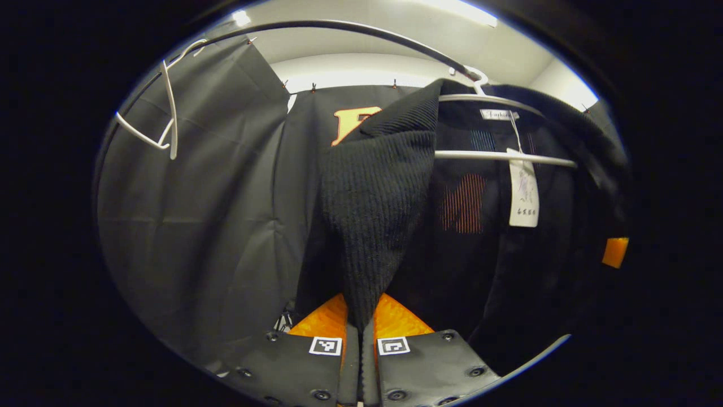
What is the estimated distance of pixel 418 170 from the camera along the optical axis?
0.385ft

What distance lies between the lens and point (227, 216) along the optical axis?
65.2 centimetres

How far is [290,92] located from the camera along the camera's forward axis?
1050 mm

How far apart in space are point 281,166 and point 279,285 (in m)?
0.746

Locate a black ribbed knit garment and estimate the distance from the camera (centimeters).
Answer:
(375, 209), 10.7 centimeters

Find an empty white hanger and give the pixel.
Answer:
[174,130]

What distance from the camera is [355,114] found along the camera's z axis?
92.9cm

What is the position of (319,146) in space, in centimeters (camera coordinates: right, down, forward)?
(-22.7, -38.1, 94.7)

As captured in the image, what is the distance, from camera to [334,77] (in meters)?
1.009

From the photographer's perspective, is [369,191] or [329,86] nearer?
[369,191]

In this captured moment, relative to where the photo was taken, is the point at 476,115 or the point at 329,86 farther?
the point at 329,86

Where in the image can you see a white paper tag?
(523, 195)

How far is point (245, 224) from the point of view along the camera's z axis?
29.55 inches

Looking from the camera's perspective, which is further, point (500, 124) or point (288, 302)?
point (288, 302)

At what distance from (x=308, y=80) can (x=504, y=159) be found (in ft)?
4.856

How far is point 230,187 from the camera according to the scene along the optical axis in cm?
66.2

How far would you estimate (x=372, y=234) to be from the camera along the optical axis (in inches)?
4.15

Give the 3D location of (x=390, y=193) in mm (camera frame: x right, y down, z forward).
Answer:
(19, -9, 109)

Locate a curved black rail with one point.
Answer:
(339, 25)

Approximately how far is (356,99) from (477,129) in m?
1.039

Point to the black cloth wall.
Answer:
[197, 215]

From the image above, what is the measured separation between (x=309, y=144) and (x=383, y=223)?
3.308ft
